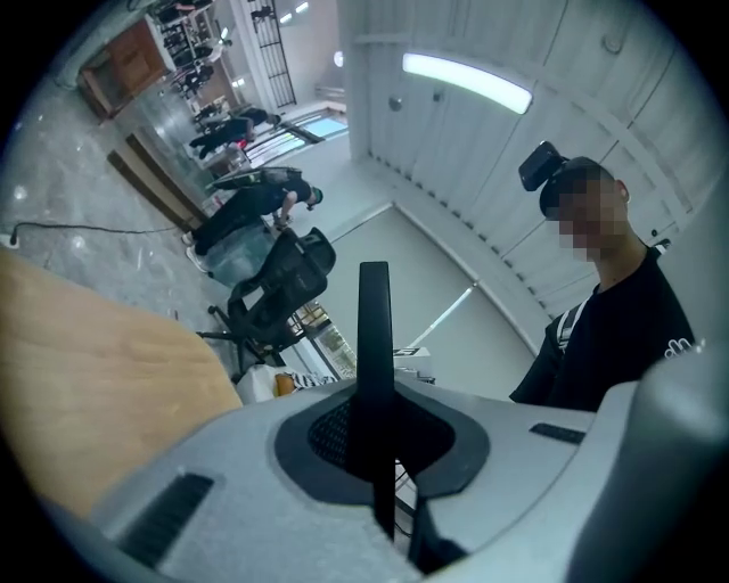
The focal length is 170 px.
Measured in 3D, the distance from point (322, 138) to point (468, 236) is 4.1 m.
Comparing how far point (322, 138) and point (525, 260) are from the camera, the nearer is point (525, 260).
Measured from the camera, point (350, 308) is 2.1 m away.
